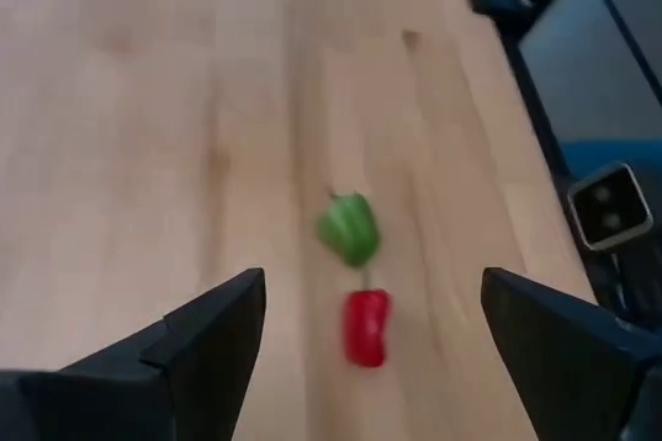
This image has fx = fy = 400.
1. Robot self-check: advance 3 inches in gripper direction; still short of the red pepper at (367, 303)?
No
